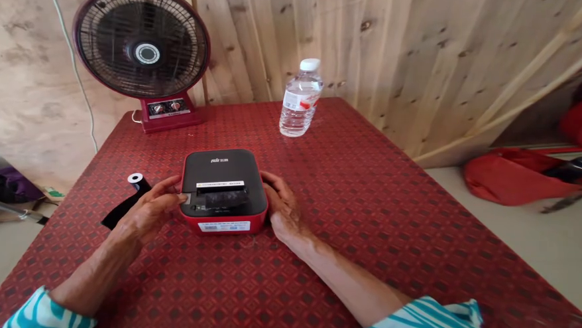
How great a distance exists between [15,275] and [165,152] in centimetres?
37.7

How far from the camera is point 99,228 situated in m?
0.296

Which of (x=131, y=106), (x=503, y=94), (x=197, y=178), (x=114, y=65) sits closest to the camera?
(x=197, y=178)

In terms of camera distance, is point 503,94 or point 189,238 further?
point 503,94

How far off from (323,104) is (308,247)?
1.779 ft

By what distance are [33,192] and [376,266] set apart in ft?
5.183

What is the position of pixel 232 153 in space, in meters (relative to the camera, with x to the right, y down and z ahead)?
(-0.099, -0.022, 0.363)

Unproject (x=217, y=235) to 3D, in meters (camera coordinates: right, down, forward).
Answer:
(-0.117, 0.156, 0.344)

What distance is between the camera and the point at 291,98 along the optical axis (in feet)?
1.540

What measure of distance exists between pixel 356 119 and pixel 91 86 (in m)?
0.904

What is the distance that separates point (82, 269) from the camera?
0.615ft

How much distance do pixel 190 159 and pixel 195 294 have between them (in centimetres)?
24.9

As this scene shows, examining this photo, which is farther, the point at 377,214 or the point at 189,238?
the point at 377,214

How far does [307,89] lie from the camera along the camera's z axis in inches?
17.82

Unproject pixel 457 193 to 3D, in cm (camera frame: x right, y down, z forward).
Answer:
(87.5, 20.6, 171.5)

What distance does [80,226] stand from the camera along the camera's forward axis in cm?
28.9

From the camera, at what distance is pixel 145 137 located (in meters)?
0.489

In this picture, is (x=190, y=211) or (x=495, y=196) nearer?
(x=190, y=211)

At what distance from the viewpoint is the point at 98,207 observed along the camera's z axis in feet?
1.064

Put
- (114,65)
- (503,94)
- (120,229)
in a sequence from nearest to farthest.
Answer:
(120,229), (114,65), (503,94)

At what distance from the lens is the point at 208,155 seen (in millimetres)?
349

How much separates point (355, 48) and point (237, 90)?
42.0 centimetres

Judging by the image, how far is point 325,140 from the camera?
58.0 cm
